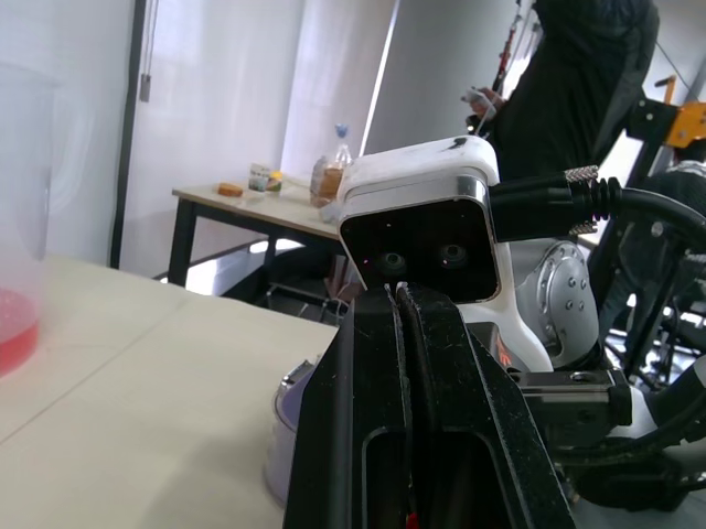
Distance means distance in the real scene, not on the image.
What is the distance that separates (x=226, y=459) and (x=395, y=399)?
335 mm

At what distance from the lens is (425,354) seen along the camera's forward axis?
0.218 ft

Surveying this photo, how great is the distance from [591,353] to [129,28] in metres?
1.203

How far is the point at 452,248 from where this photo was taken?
0.411 ft

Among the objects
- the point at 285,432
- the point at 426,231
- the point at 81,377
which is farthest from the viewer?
the point at 81,377

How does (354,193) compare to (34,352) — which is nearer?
(354,193)

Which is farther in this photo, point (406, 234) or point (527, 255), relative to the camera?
point (527, 255)

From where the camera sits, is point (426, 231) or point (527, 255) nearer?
point (426, 231)

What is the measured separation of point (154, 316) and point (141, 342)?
0.218ft

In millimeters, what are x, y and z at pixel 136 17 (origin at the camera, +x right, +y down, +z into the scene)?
(-528, -600, 1035)

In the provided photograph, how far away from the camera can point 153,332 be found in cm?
50.8

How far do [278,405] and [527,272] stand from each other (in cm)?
19.1

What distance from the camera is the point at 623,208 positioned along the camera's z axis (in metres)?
0.115

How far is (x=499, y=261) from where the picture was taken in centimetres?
12.8

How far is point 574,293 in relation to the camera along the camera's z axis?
23.7 cm

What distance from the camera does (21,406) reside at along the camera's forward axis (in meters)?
0.352

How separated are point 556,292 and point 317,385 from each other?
0.662ft

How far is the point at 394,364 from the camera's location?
6.5cm

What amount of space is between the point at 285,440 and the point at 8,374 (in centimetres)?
27.8

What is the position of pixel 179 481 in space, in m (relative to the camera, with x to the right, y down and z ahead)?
(-0.129, 0.159, 0.315)

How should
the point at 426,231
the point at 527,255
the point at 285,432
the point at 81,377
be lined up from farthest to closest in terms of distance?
the point at 81,377 → the point at 285,432 → the point at 527,255 → the point at 426,231

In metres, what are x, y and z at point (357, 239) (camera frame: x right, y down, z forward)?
(0.001, -0.007, 0.127)

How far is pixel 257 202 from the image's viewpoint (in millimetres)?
1303
